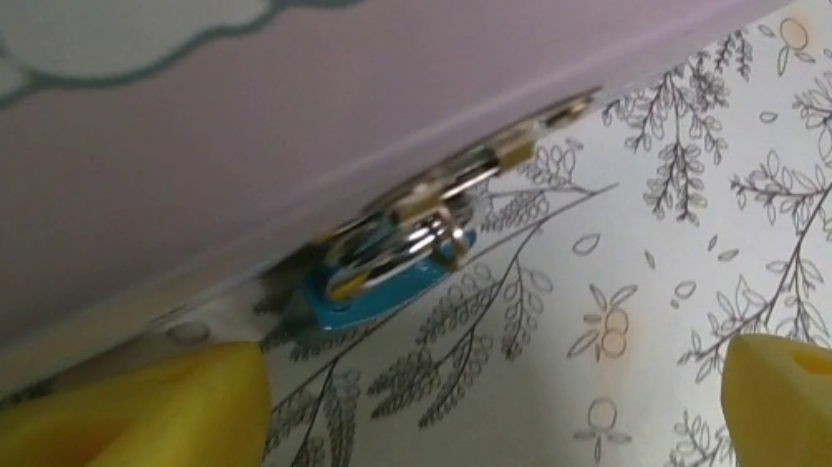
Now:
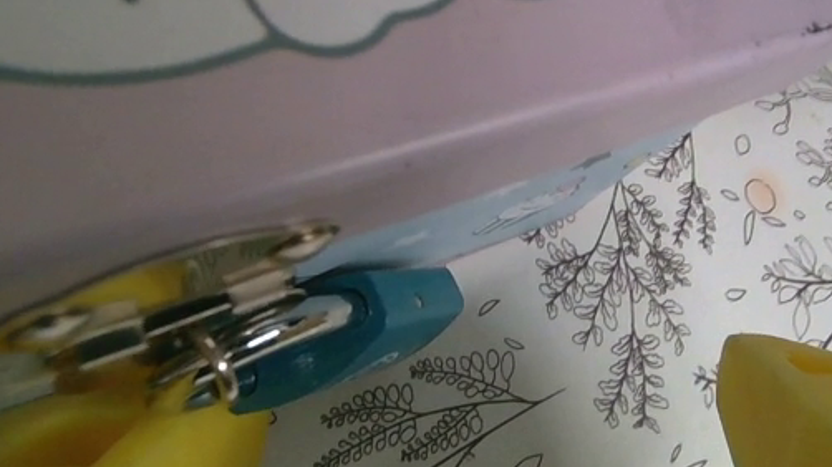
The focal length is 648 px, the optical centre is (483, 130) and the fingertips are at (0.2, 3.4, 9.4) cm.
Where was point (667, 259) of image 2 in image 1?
[708, 82]
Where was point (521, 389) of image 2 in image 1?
[581, 181]
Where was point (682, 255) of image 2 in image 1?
[721, 80]
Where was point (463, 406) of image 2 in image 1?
[532, 191]
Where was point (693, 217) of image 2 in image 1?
[732, 48]
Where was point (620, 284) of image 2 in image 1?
[667, 100]
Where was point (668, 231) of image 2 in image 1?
[710, 58]
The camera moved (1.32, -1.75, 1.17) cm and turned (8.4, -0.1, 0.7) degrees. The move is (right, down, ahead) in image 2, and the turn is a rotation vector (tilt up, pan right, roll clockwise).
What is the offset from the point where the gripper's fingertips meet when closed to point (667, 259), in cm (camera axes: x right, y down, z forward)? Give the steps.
Match in image 1: (708, 82)
Lens distortion: small
With the camera's turn undone = (708, 82) rotated by (-8.4, 0.1, -0.7) degrees = (709, 174)
Parallax in y = 174 − 259 = -85 px
Pixels from centre = 174 − 130 = 44 px
Depth = (focal length × move down − pixels from centre × move ahead) / parallax = (648 × (-1.75) − 44 × 1.17) / (-85) = (-1134 − 51.48) / (-85) = -1185.48 / (-85) = 13.9 cm
Right of the camera = (x − centre x) × depth / focal length = (667 − 483) × 13.9 / 648 = 3.9 cm
Down from the camera = (y − centre y) × depth / focal length = (259 − 130) × 13.9 / 648 = 2.8 cm
From the fingertips = (right, down, depth) − fingertips = (3.9, 2.8, 13.9) − (0.2, 3.4, 9.4) = (3.7, -0.6, 4.5) cm
Between the fingers? no
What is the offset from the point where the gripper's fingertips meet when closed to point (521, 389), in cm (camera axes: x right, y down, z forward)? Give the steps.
Match in image 1: (581, 181)
Lens distortion: small
With the camera's turn undone = (581, 181) rotated by (-8.4, 0.1, -0.7) degrees = (586, 277)
Parallax in y = 277 − 389 = -112 px
Pixels from centre = 277 − 130 = 147 px
Depth = (focal length × move down − pixels from centre × move ahead) / parallax = (648 × (-1.75) − 147 × 1.17) / (-112) = (-1134 − 171.99) / (-112) = -1305.99 / (-112) = 11.7 cm
Right of the camera = (x − centre x) × depth / focal length = (521 − 483) × 11.7 / 648 = 0.7 cm
Down from the camera = (y − centre y) × depth / focal length = (389 − 130) × 11.7 / 648 = 4.7 cm
From the fingertips = (right, down, depth) − fingertips = (0.7, 4.7, 11.7) − (0.2, 3.4, 9.4) = (0.5, 1.3, 2.3) cm
Between the fingers? no
